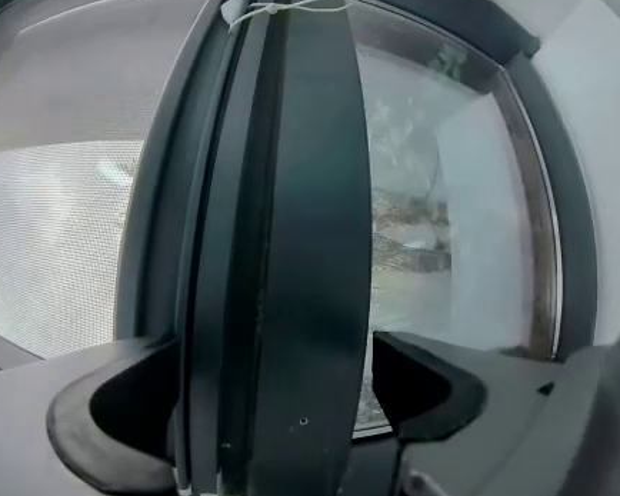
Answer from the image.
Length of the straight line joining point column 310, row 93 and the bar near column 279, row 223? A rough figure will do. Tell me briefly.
Looks like 0.10 m.

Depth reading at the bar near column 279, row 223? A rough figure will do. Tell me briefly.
0.11 m, roughly.

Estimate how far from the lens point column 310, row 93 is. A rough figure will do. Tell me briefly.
It's about 0.13 m away.

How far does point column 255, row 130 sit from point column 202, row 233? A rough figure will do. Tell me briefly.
It's about 0.07 m.

